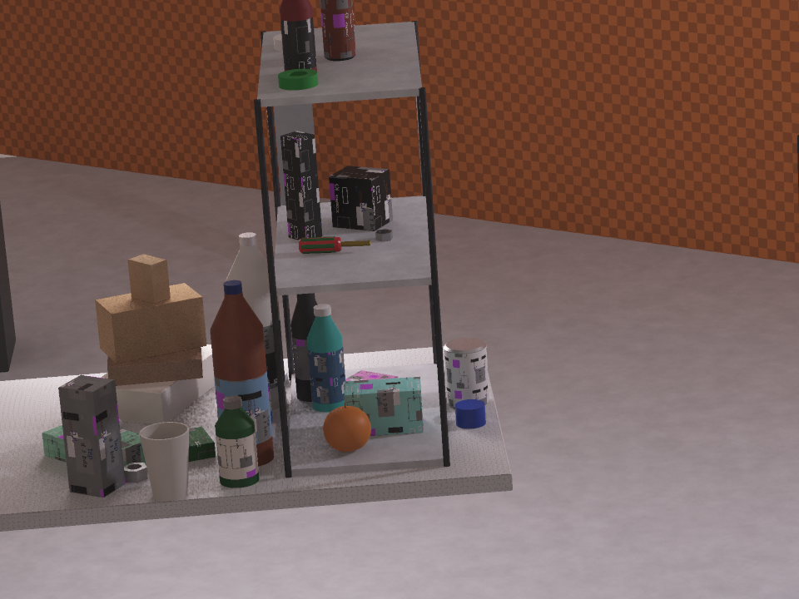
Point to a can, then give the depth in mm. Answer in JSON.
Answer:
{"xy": [466, 370], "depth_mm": 5071}

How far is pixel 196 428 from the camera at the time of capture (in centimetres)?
502.1

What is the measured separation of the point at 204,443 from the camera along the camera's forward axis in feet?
16.255

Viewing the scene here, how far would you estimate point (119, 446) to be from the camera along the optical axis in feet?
15.903

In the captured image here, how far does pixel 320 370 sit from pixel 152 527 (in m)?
1.449

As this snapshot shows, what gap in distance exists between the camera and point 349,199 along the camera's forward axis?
502.2 centimetres

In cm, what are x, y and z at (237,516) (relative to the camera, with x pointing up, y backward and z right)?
(-47.4, -644.6, -35.4)

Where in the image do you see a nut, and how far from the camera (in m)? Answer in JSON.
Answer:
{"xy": [136, 472], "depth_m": 4.871}

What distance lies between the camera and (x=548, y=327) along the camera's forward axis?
24.625 feet

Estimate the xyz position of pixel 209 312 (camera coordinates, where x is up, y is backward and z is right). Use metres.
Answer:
(-0.034, -7.801, -0.504)

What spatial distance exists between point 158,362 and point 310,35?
72.5 cm

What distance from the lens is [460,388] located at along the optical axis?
200.14 inches

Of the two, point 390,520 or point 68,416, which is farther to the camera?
point 390,520

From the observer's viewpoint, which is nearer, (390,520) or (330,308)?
(330,308)

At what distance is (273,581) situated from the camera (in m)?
6.095

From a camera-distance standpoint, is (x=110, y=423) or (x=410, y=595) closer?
(x=110, y=423)

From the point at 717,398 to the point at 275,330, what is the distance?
7.796ft

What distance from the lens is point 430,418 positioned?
5035mm

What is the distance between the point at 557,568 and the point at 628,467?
56.6 centimetres
